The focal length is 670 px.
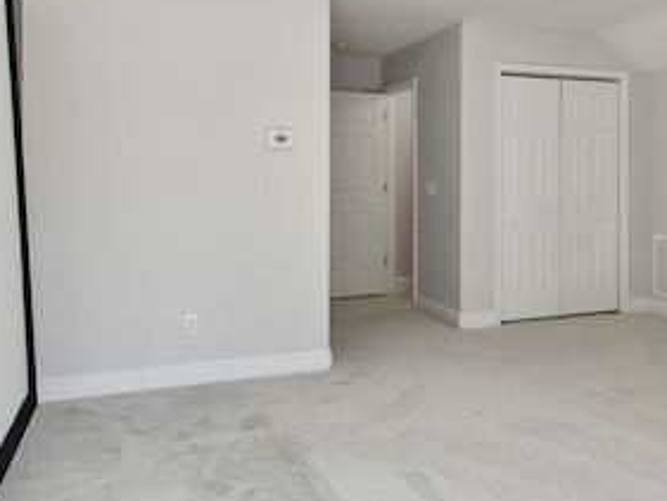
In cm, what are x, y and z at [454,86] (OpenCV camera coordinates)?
(102, -137, 547)

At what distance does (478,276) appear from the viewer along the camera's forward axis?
554 centimetres

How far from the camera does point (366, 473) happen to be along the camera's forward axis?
9.36 feet

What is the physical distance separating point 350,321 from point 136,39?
9.78ft

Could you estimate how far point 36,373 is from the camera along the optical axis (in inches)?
156

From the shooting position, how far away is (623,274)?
5.96 metres

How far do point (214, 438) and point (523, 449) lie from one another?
144 cm

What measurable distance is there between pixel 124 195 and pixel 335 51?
3.37m

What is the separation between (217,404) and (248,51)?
208 cm

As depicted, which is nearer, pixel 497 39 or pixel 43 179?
pixel 43 179

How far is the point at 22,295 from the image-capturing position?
3.71 m

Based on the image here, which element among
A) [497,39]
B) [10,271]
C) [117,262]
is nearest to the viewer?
[10,271]

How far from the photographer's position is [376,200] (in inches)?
285

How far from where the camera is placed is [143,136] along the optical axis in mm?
4021

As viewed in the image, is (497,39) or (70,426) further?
(497,39)

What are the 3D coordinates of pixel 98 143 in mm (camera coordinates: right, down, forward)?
(-1305, -616, 3950)

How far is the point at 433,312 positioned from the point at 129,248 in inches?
114

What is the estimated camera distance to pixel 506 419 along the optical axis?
3.43m

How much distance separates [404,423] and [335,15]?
323cm

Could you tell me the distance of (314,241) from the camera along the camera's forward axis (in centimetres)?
433

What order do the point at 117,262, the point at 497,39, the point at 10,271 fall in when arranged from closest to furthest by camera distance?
the point at 10,271 < the point at 117,262 < the point at 497,39

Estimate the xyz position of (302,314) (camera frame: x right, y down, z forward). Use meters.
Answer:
(-0.17, 0.40, 4.38)

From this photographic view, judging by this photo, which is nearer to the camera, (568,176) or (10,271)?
(10,271)
